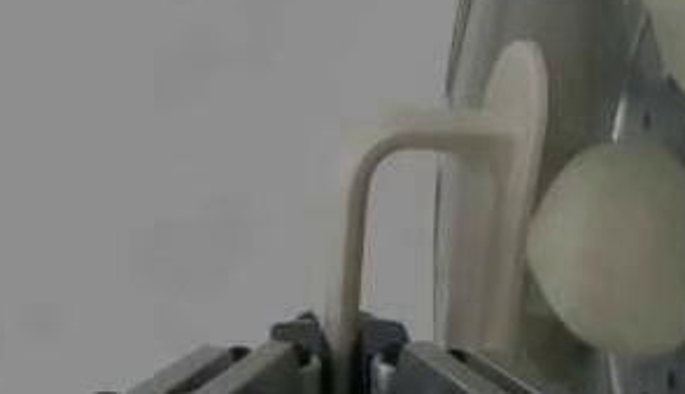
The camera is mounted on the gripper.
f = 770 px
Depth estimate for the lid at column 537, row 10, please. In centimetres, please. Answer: approx. 27.4 cm
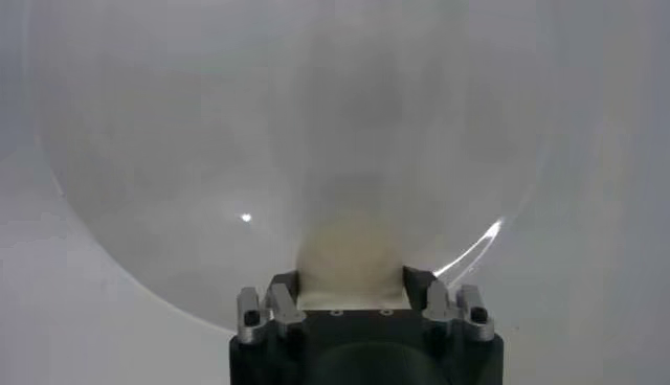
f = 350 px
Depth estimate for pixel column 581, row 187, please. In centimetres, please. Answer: approx. 26.6 cm
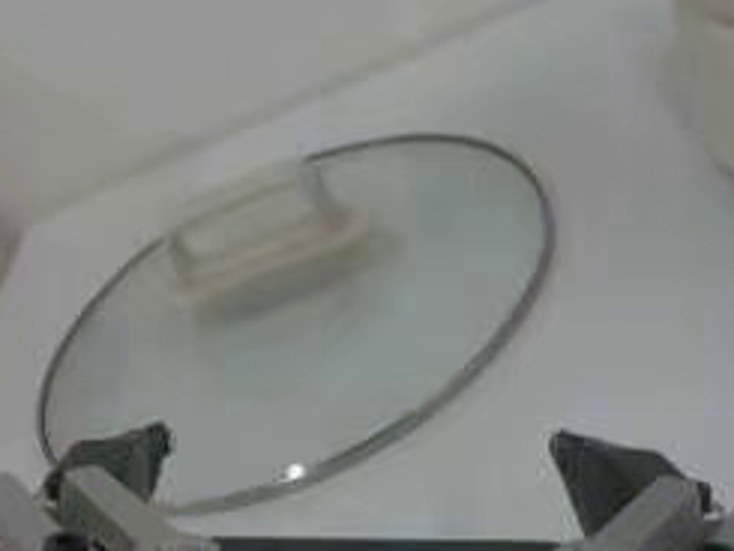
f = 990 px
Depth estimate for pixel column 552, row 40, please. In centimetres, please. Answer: approx. 62.0 cm
